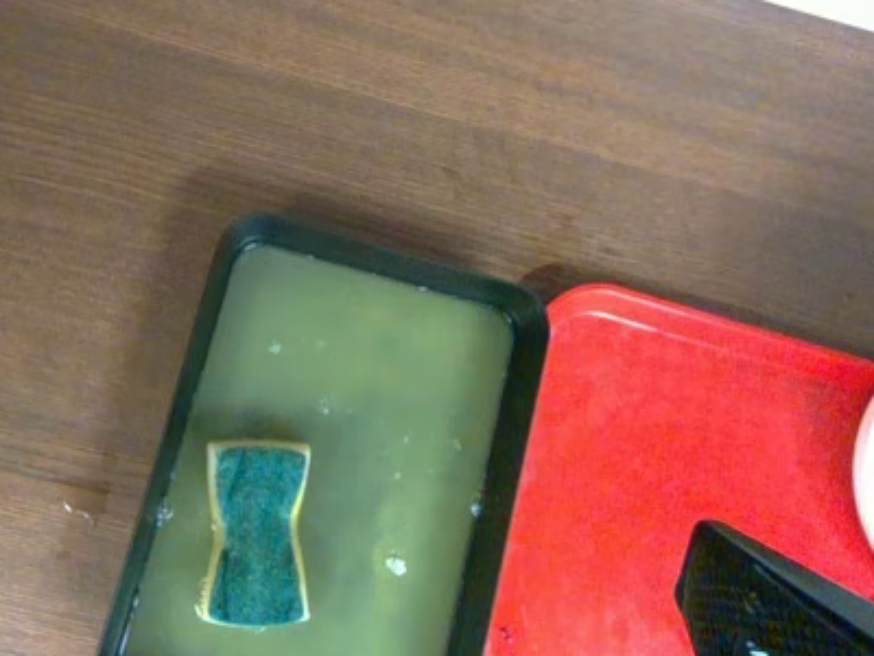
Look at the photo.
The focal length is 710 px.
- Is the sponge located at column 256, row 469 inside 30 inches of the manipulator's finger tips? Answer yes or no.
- Yes.
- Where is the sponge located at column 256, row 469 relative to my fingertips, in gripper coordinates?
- 1.7 inches left / 6.4 inches down / 8.9 inches forward.
